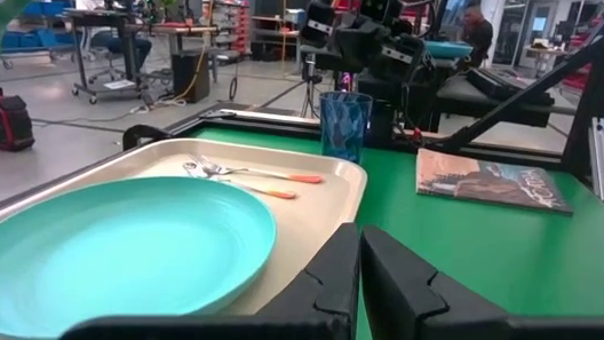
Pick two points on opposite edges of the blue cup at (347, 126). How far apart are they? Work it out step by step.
True span: about 7.3 cm
Edge pixels: (321, 122), (365, 129)
Span in pixels = sqrt((365 - 321)^2 + (129 - 122)^2) = 45 px
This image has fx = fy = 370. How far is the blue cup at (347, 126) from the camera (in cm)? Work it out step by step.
Depth = focal length * true span / span in pixels = 370 * 7.3 / 45 = 60.0 cm
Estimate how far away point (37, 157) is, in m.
2.779
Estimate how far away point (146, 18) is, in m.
4.615
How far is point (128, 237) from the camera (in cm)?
38.5
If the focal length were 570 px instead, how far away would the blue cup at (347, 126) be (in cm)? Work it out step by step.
Depth = focal length * true span / span in pixels = 570 * 7.3 / 45 = 92.5 cm
